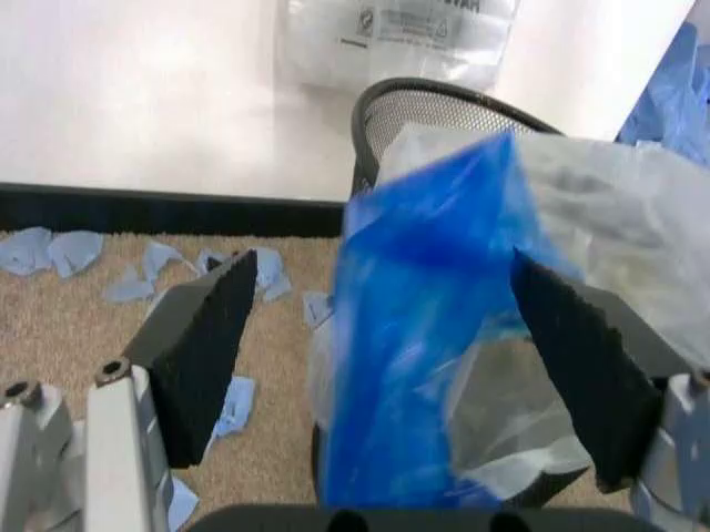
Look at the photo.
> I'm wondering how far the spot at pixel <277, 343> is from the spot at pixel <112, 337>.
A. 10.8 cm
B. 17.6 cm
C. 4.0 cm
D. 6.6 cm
B.
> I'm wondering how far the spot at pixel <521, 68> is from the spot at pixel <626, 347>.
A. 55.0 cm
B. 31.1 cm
A.
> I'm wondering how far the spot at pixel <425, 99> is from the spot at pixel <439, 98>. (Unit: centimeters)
1.5 cm
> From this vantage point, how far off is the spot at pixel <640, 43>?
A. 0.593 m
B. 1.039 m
A.
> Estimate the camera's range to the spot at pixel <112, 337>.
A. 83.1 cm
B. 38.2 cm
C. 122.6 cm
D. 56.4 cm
B.
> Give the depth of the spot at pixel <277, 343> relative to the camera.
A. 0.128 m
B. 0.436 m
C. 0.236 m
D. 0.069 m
B.
